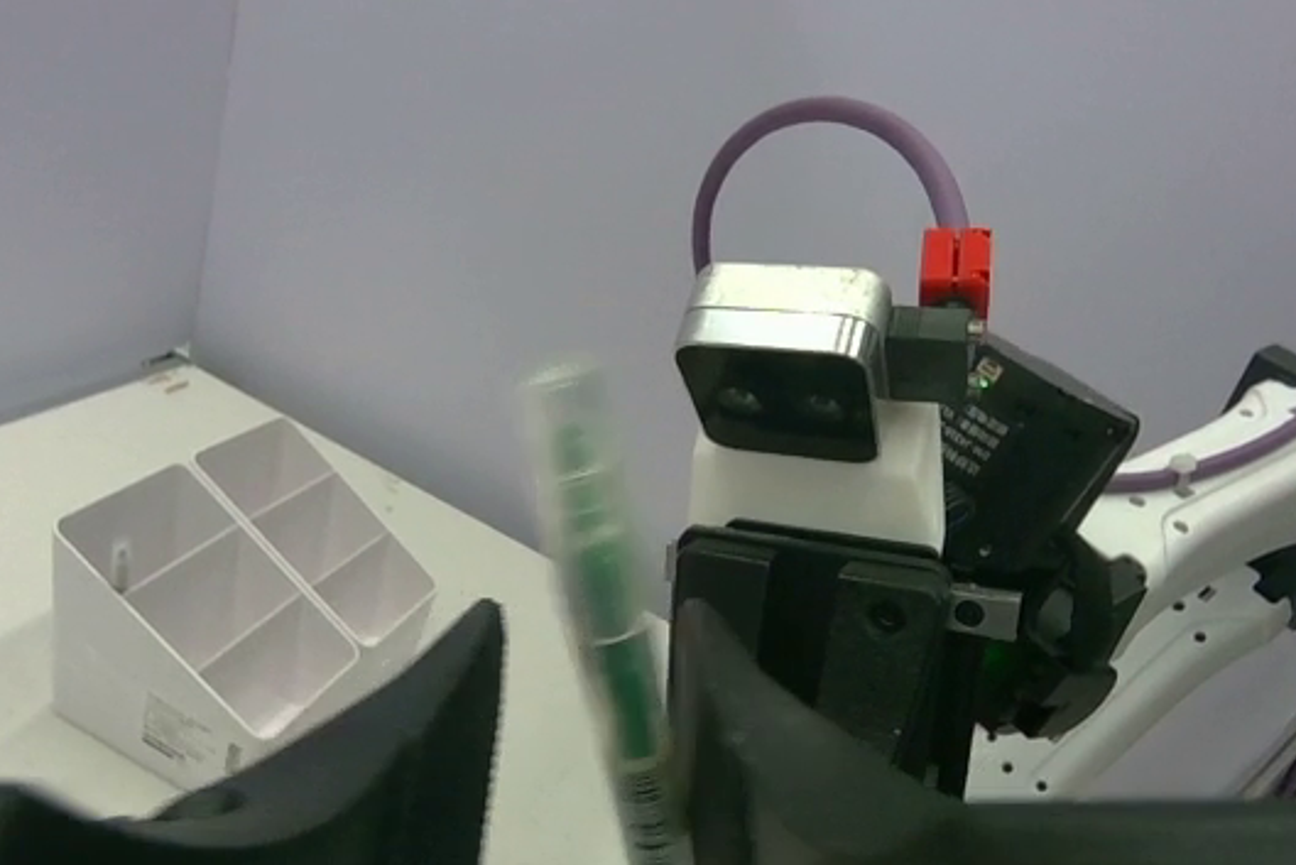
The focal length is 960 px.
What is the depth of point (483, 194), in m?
0.806
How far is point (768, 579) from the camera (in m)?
0.204
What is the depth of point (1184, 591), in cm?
38.1
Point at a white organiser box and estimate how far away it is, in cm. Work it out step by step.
Location: (233, 594)
Edges: (54, 692), (383, 527)
Apparent size = sqrt((383 - 54)^2 + (692 - 527)^2) = 368 px
True size: about 21.6 cm
Distance from the camera = focal length * true size / apparent size = 960 * 21.6 / 368 = 56.3 cm
